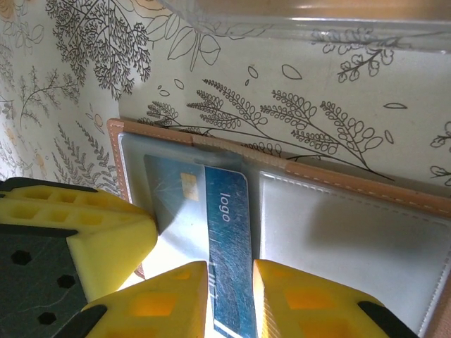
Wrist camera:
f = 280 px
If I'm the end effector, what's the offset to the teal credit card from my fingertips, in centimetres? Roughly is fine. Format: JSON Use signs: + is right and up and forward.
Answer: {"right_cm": -1, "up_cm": 1, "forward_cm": 3}
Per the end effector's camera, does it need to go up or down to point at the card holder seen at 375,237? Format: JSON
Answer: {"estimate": "up"}
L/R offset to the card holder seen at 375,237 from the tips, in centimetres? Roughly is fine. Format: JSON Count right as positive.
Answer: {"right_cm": 4}
